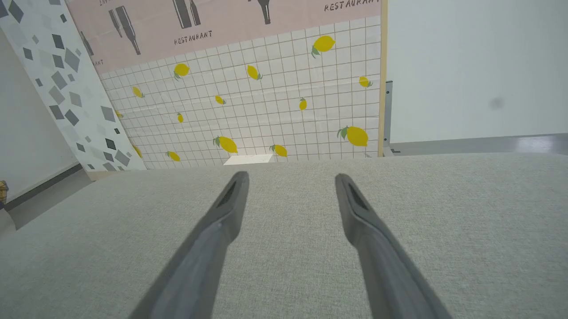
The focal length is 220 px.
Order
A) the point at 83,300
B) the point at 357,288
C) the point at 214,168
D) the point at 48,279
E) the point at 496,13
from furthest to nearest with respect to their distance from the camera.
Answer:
1. the point at 496,13
2. the point at 214,168
3. the point at 48,279
4. the point at 83,300
5. the point at 357,288

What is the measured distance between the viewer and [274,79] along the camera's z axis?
84.6 cm

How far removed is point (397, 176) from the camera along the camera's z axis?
335mm

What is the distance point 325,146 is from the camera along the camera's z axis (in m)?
0.929

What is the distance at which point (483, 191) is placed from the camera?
277 millimetres

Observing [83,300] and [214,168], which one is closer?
[83,300]

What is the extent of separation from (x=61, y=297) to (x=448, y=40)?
118.8 cm

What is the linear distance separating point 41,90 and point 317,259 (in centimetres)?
171.9

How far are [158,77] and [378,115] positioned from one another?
36.77 inches

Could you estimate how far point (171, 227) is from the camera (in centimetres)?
31.1

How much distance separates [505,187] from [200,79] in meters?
0.973

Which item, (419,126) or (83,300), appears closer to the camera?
(83,300)

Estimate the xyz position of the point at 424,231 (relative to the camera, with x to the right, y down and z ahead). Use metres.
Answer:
(0.150, 0.079, 0.233)

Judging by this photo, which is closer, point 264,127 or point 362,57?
point 362,57

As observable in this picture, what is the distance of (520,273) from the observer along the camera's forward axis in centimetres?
17.9

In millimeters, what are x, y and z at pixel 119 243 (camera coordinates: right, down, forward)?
(-231, 118, 301)

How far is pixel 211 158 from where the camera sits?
1108 mm

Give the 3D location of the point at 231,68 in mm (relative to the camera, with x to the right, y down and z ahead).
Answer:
(-206, -356, 863)

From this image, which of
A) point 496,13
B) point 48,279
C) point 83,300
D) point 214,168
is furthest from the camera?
point 496,13

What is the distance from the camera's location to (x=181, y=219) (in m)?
0.322

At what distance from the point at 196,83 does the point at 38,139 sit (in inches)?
57.43

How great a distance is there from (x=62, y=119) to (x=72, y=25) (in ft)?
1.919

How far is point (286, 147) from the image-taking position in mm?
974
